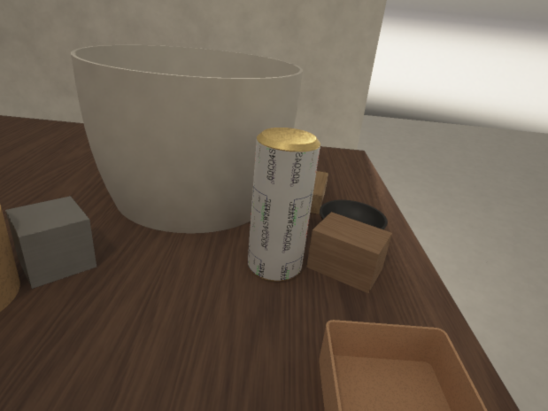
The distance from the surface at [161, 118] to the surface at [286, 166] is 12.2 centimeters.
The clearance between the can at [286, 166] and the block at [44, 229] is 13.8 centimeters.
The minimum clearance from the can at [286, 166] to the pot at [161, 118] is 3.2 centimeters.
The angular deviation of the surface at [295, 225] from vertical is 0 deg.
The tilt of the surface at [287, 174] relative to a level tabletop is 90 deg.
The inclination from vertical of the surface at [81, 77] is 1 deg.
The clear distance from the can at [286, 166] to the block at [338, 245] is 0.6 centimeters.
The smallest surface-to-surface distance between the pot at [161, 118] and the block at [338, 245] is 7.9 centimeters.
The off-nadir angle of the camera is 63 deg.
